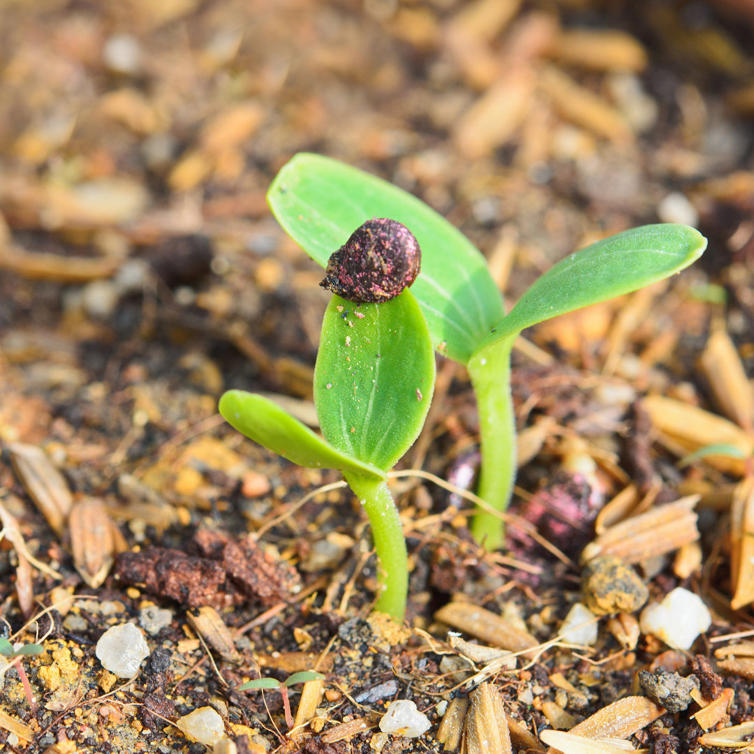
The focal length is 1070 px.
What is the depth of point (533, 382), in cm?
9.4
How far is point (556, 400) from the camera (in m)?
0.094
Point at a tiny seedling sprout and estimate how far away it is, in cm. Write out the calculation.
Location: (472, 289)
Endpoints: (271, 186), (536, 322)
Span in pixels = sqrt((536 - 271)^2 + (322 - 186)^2) = 298 px
True span: about 2.2 cm
Distance from the camera = focal length * true span / span in pixels = 1070 * 2.2 / 298 = 7.9 cm
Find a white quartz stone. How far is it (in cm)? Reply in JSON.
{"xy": [676, 618], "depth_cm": 7.9}
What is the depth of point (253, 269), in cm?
10.8
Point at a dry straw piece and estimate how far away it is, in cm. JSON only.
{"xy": [648, 534], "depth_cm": 8.3}
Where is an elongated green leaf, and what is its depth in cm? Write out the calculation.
Location: (366, 196)
Endpoints: (285, 167), (498, 320)
Span in pixels = sqrt((498 - 285)^2 + (320 - 167)^2) = 262 px
True span: about 1.9 cm
Distance from the camera = focal length * true span / span in pixels = 1070 * 1.9 / 262 = 7.8 cm
